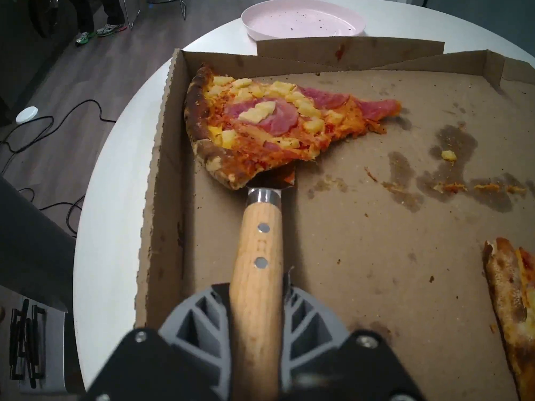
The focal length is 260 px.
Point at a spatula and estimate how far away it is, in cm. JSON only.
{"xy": [256, 274], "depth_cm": 10.1}
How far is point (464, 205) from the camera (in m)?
0.189
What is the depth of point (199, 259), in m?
0.177
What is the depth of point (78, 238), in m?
0.193
